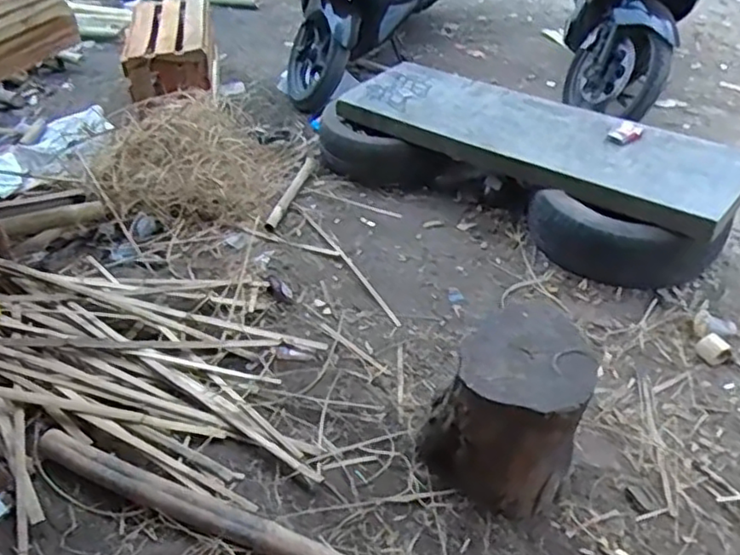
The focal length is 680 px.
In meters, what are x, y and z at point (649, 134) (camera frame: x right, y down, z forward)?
(0.878, -0.450, 2.196)

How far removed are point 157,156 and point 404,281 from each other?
997 millimetres

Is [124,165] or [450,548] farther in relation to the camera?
[124,165]

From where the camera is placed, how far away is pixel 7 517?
131.5 cm

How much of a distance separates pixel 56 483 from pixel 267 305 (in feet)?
2.36

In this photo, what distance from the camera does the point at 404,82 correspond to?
255.9 cm

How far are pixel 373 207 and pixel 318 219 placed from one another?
25.0cm

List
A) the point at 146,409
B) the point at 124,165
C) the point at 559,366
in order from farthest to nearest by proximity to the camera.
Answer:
the point at 124,165
the point at 146,409
the point at 559,366

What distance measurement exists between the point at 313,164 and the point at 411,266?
0.65m

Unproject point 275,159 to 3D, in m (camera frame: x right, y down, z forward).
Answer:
(-0.372, -0.463, 2.636)

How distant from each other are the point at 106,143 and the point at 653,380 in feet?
6.48

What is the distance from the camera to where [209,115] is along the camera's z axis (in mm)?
2528

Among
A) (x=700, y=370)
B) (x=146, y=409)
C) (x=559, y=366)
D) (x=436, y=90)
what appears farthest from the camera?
(x=436, y=90)

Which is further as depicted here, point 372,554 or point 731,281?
point 731,281

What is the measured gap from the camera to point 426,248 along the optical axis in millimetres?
2259

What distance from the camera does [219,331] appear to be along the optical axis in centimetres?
179.8

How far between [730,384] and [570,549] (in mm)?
678

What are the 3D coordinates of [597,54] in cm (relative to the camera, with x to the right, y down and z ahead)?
(86.1, -85.0, 263.2)

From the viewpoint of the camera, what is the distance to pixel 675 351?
1859 mm

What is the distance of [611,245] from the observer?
202.8cm

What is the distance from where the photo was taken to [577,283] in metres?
2.09

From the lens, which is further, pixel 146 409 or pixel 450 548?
pixel 146 409

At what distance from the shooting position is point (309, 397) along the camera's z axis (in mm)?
1663
